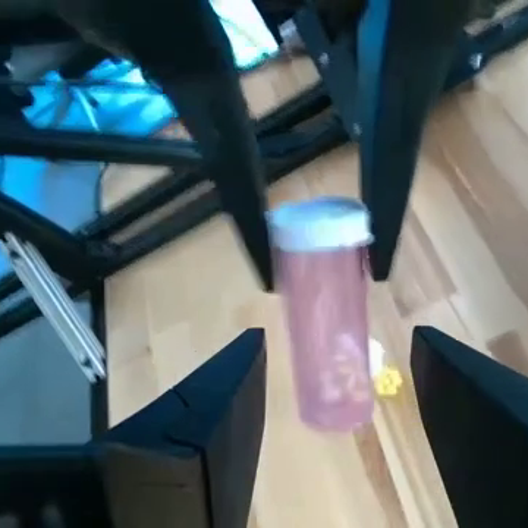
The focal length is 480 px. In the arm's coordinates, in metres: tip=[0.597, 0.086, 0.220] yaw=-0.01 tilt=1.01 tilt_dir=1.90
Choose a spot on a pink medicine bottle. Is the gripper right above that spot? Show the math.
Pink medicine bottle: at (324, 330)
Going straight down, the gripper lands at: (496, 475)
Gap right in the image ≈ -0.009 m
Gap up in the image ≈ 0.009 m
Image right, in the arm's axes = (cos(yaw), sin(yaw)) = (cos(-0.01), sin(-0.01)) = (1.000, -0.010)
Image up, in the arm's axes = (-sin(yaw), cos(yaw)) = (0.010, 1.000)
Move = gap right · image right + gap up · image up = -0.009 · (1.000, -0.010) + 0.009 · (0.010, 1.000) = (-0.009, 0.009) m
Goal = tip + move = (0.597, 0.086) + (-0.009, 0.009) = (0.588, 0.095) m
Length of the move = √((-0.009)² + 0.009²) = 0.013 m
Lined up (within 0.02 m)? 0.013 < 0.02, so yes
